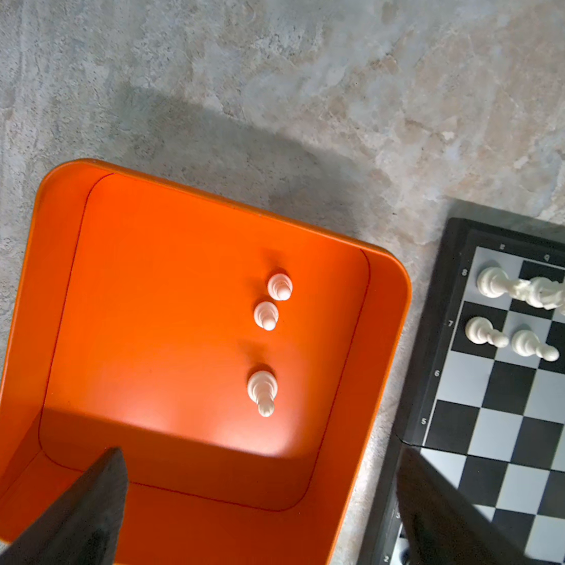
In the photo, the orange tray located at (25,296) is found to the left of the gripper.
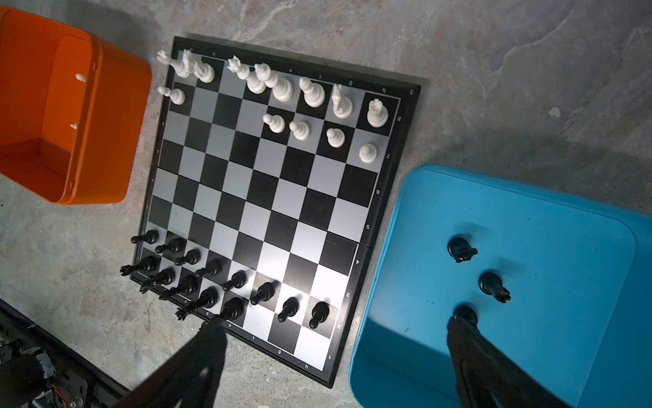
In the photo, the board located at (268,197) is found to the left of the gripper.
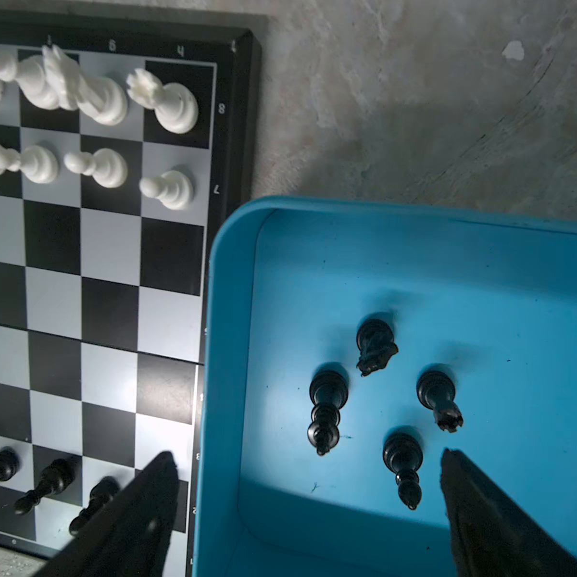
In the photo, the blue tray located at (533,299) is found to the right of the gripper.
